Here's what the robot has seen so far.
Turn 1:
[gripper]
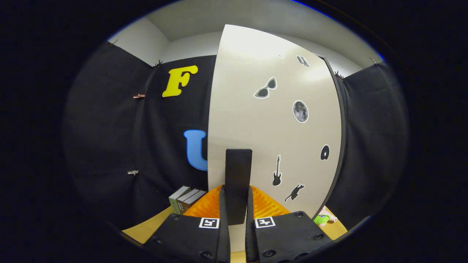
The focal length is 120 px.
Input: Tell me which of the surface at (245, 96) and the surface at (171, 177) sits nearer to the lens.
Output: The surface at (245, 96)
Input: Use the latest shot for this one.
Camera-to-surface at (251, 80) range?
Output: Approximately 17.6 cm
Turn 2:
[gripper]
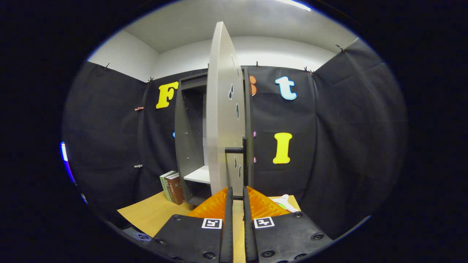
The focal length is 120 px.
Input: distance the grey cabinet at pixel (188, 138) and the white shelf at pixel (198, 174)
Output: Approximately 24.6 cm
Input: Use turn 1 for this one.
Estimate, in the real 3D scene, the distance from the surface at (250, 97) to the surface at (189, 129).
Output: Approximately 64.6 cm
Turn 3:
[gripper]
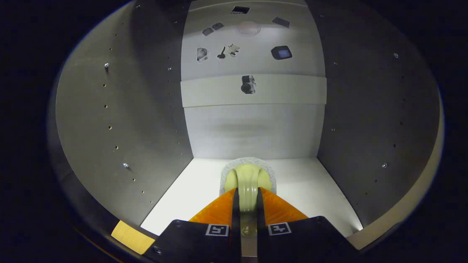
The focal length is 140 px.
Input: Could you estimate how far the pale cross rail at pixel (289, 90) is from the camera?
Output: Approximately 26.1 cm
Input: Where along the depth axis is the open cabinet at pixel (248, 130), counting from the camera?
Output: Approximately 30.9 cm
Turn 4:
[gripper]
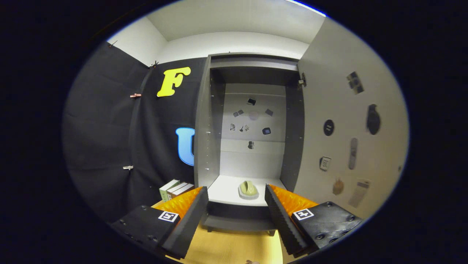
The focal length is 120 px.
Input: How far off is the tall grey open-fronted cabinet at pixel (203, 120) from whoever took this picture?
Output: Approximately 39.3 cm
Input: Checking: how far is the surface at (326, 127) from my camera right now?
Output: Approximately 23.5 cm
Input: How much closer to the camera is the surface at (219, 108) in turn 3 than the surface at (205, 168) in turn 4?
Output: 12.2 cm
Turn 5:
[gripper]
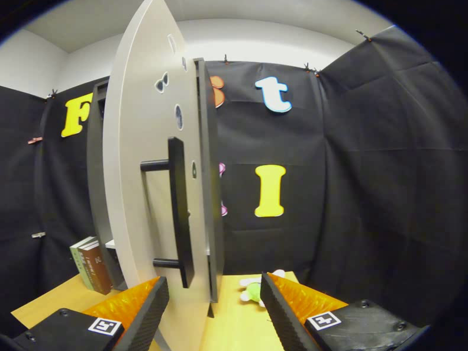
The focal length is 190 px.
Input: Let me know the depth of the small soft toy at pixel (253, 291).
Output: Approximately 50.6 cm
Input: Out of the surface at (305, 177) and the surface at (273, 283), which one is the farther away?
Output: The surface at (305, 177)
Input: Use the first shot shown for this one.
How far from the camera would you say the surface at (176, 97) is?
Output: Approximately 75.8 cm
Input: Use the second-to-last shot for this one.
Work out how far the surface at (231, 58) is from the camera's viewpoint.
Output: Approximately 39.5 cm
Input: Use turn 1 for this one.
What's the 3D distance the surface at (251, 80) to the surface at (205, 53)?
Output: Approximately 106.7 cm
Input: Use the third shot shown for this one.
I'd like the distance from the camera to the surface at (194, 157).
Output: Approximately 36.4 cm
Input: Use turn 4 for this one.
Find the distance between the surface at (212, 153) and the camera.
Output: Approximately 49.6 cm
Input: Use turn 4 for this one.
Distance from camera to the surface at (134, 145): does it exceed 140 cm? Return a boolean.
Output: False
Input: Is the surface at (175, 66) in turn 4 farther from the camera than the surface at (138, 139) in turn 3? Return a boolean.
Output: True
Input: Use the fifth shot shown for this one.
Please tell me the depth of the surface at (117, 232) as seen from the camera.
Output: Approximately 11.2 cm
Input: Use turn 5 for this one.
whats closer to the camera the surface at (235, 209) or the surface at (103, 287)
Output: The surface at (103, 287)
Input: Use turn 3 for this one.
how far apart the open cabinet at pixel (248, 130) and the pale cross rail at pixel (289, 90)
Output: Approximately 13.6 cm
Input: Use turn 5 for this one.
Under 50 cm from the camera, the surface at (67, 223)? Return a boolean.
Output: False
